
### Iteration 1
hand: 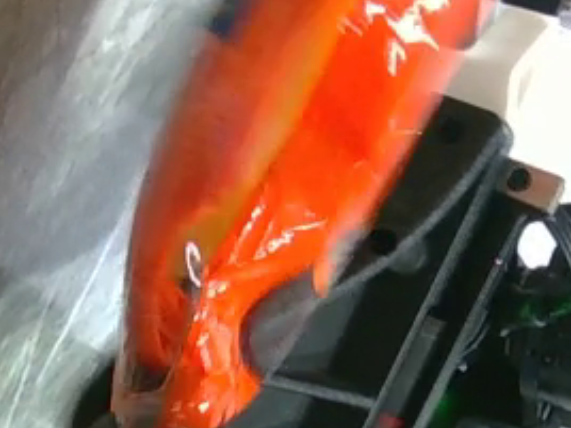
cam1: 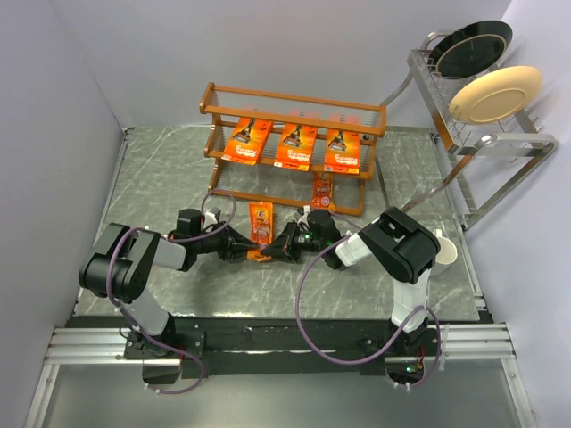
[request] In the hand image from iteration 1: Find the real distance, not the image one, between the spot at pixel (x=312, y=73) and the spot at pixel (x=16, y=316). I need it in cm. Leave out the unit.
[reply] 12.3
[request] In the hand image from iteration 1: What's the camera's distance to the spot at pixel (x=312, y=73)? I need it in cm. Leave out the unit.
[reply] 13.7

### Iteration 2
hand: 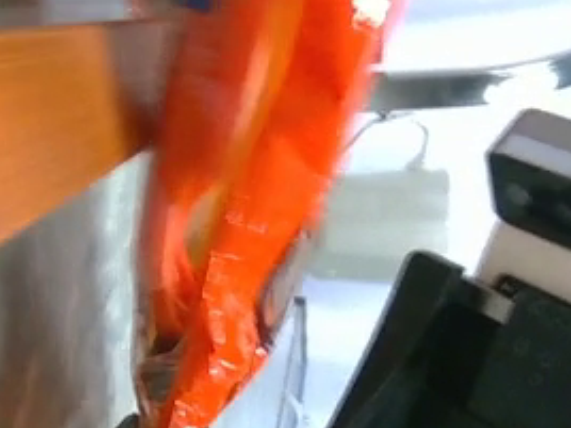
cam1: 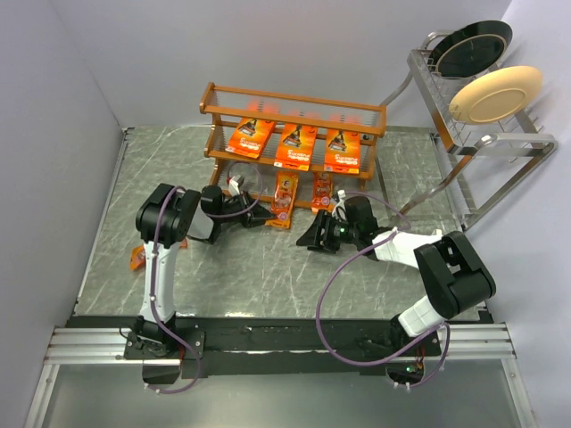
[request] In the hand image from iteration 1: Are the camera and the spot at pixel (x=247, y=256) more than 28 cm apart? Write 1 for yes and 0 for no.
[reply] 0
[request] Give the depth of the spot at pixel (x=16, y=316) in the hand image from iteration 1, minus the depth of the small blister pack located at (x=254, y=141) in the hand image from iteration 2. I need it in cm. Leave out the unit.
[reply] 9.5
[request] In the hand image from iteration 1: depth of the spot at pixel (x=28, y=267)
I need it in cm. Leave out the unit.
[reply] 21.1
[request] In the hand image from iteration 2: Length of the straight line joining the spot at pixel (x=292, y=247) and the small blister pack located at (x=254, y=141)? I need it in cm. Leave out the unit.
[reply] 1.8
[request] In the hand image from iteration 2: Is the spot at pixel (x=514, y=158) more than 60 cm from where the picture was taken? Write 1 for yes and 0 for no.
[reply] 0
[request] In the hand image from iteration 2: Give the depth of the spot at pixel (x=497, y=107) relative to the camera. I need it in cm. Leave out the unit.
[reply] 47.9
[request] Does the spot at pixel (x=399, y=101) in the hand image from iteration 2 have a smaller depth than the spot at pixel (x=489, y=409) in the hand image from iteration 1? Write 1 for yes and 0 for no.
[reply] 0
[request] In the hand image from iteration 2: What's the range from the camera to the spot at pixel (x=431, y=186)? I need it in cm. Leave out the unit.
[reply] 57.4
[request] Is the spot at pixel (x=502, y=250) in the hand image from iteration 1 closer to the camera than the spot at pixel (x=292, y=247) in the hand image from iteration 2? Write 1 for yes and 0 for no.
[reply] 0
